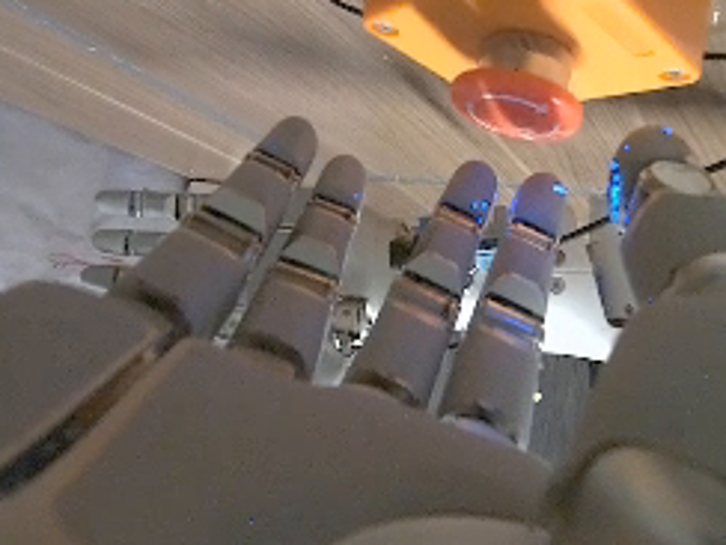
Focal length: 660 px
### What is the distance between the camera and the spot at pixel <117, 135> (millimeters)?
739 millimeters.

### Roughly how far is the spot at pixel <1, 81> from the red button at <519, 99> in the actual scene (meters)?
0.586 meters.

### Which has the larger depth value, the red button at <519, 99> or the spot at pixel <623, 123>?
The spot at pixel <623, 123>.

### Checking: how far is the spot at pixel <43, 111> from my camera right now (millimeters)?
700 millimeters.

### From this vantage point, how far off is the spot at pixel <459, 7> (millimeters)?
178 millimeters.

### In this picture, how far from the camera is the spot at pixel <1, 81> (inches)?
24.4 inches.

